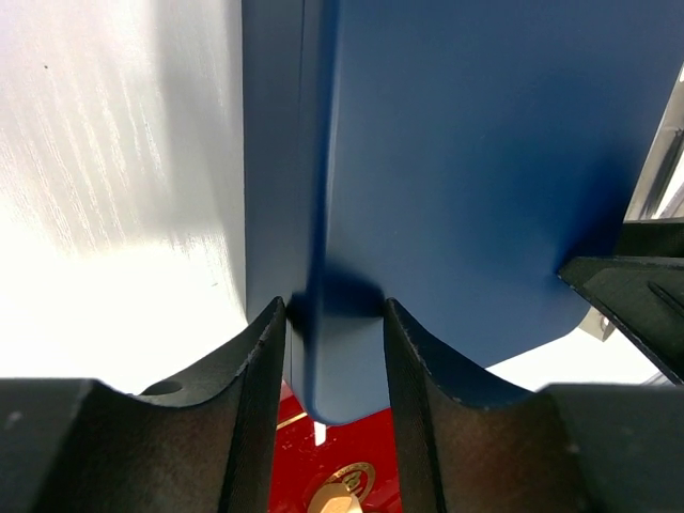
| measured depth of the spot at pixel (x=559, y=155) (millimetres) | 162 |
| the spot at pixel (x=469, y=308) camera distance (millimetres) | 173 |
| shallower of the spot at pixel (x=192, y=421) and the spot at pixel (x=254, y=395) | spot at pixel (x=192, y=421) |
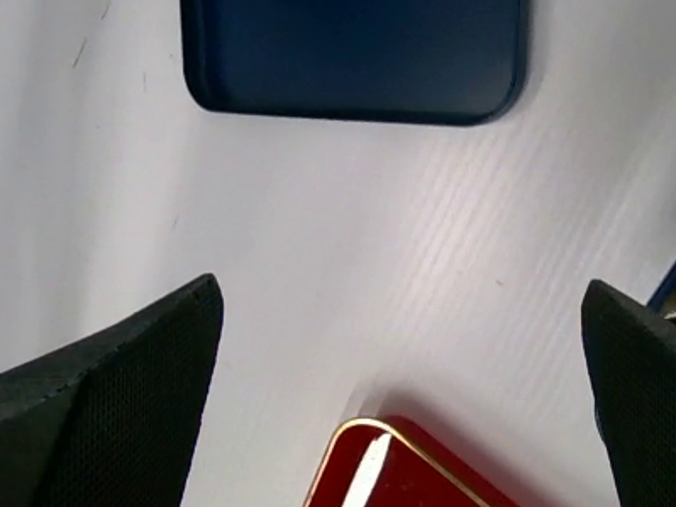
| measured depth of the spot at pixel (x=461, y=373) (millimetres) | 285 |
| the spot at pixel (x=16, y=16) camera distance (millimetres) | 448 |
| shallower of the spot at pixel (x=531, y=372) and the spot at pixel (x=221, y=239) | spot at pixel (x=531, y=372) |
